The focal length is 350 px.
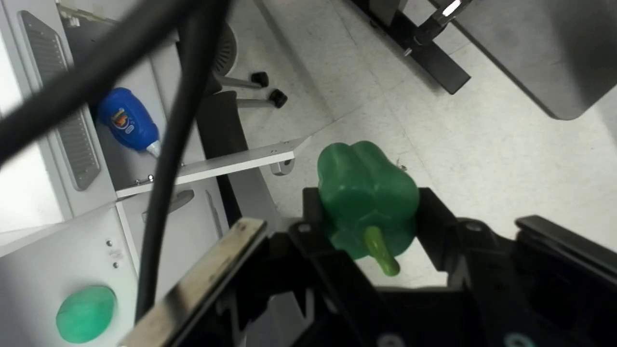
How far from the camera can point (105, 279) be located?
0.464 metres

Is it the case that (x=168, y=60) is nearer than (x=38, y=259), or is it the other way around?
(x=38, y=259)

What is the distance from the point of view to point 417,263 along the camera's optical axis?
4.080 ft

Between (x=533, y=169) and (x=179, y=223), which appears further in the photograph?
(x=533, y=169)

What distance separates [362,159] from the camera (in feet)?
0.554

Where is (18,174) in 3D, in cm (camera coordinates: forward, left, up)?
(35.4, 28.9, -0.1)

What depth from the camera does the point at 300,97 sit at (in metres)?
1.205

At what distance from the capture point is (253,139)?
1255mm

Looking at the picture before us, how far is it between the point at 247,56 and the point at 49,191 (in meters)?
0.959

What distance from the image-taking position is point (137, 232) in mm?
464

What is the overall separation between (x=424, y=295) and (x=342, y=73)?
113.8 cm

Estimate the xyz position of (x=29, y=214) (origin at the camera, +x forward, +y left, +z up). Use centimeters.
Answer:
(36.1, 28.4, -4.2)

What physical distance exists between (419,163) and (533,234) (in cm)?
109.9

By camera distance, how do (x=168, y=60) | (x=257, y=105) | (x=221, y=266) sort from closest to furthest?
(x=221, y=266), (x=168, y=60), (x=257, y=105)

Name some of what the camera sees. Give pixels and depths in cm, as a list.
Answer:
- green toy pepper (367, 180): 14.9 cm

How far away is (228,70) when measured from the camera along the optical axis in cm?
118.1

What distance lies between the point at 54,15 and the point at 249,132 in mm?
862

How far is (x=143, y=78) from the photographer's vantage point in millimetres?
591
